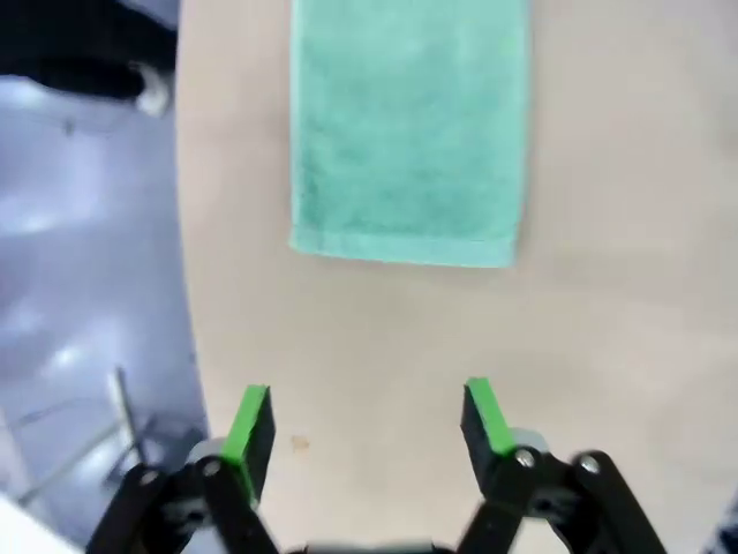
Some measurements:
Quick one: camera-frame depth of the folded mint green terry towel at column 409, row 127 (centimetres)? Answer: 28.6 cm
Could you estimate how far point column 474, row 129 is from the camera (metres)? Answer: 0.277 m
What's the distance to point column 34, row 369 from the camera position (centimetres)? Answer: 184.6 cm
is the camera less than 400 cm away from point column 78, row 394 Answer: yes
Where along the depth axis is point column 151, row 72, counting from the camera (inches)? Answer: 43.8 in
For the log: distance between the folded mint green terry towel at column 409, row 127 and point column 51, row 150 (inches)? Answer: 75.6 in
